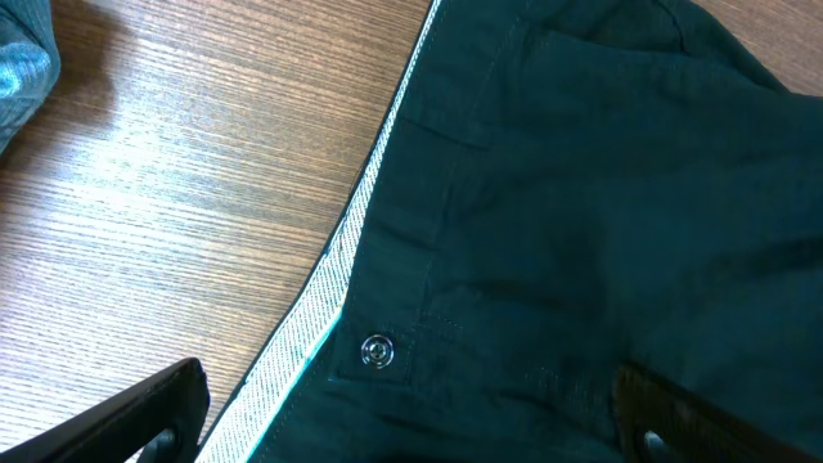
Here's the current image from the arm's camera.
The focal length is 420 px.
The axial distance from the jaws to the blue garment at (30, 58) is 3.6 inches.
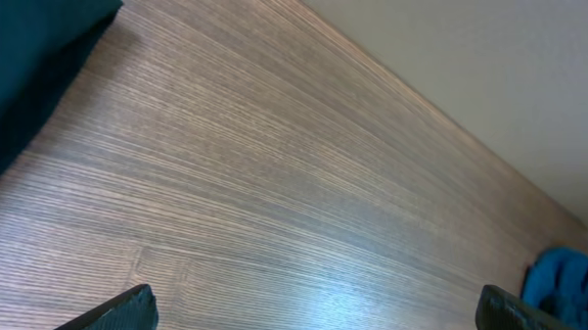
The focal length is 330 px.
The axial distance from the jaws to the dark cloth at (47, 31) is 5.0 inches.
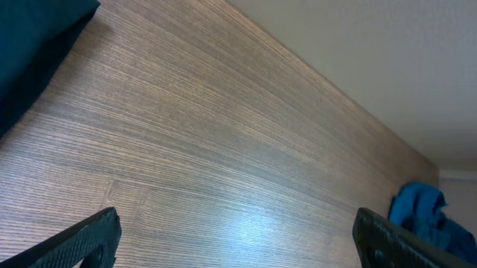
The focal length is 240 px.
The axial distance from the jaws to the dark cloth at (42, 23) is 5.0 inches.
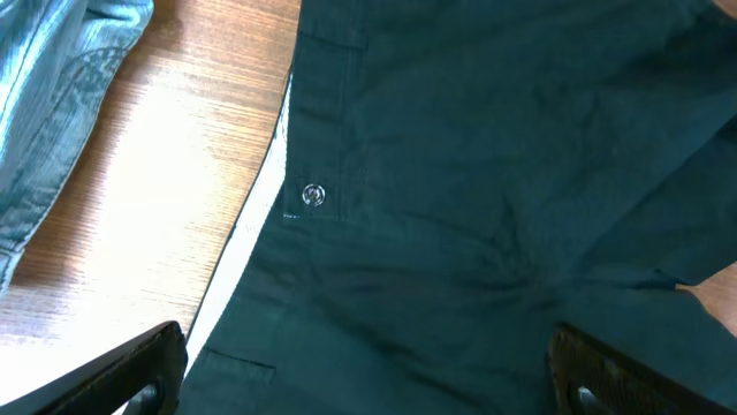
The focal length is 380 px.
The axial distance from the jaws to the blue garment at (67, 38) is 5.9 inches.
